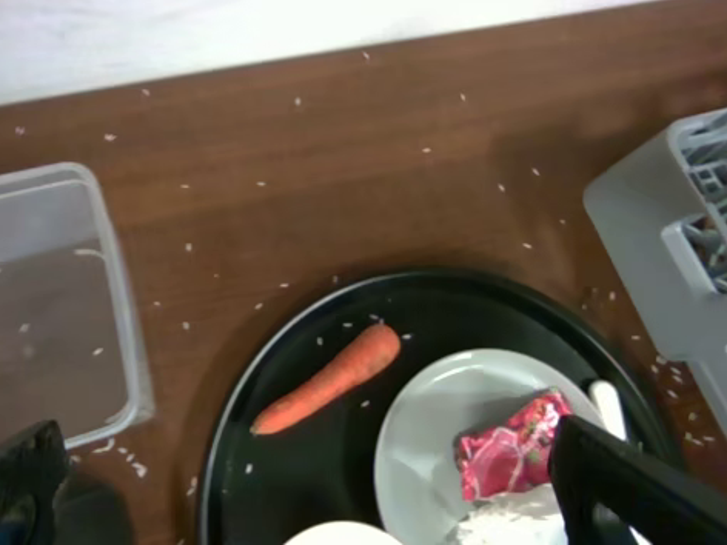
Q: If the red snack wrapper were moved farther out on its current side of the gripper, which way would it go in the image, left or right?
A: Right.
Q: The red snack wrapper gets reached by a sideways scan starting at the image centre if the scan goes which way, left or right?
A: Right.
